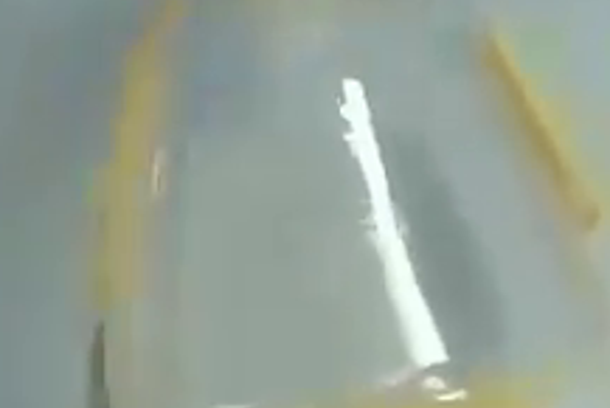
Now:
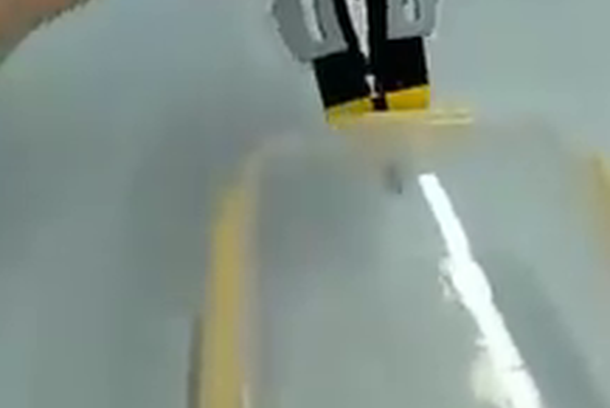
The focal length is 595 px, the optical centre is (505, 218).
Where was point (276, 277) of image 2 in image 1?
[182, 138]
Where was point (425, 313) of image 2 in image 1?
[316, 171]
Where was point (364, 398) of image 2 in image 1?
[251, 242]
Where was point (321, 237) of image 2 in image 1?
[227, 105]
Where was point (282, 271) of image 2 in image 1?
[188, 133]
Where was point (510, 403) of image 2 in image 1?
[387, 253]
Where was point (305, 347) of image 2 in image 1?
[202, 198]
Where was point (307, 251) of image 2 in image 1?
[212, 116]
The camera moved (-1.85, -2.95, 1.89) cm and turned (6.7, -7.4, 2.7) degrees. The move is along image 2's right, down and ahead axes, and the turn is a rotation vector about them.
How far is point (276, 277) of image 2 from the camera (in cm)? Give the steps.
Same point in image 1: (182, 138)
Lens distortion: too large to triangulate
Depth by eye ≈ 27.2 cm
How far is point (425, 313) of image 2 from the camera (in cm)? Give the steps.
Same point in image 1: (316, 171)
Lens distortion: too large to triangulate
Depth by eye ≈ 26.8 cm
